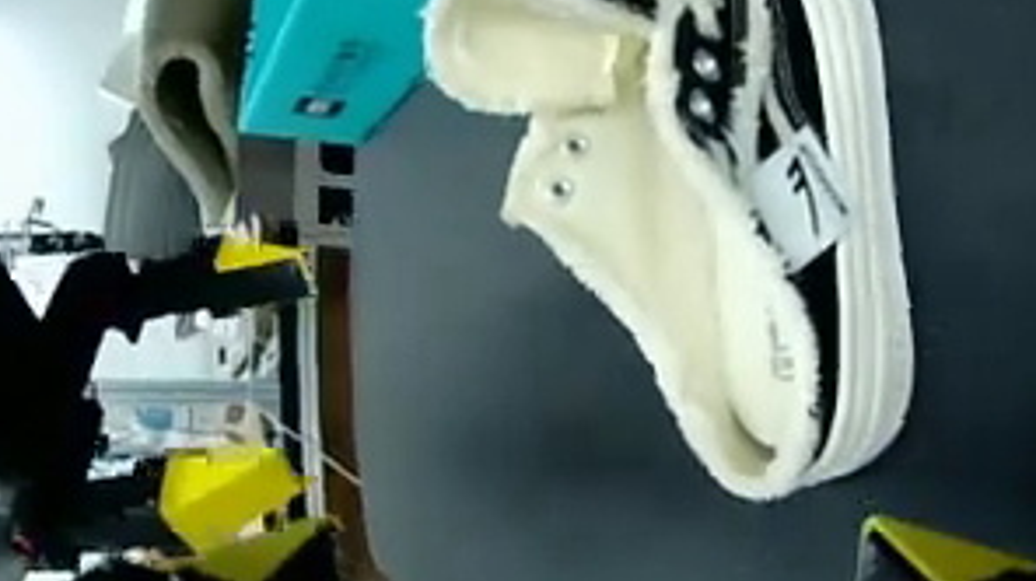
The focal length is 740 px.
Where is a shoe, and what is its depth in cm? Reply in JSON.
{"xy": [715, 180], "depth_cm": 20.3}
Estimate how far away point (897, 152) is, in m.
0.246
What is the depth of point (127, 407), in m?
1.453
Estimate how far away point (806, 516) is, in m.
0.267
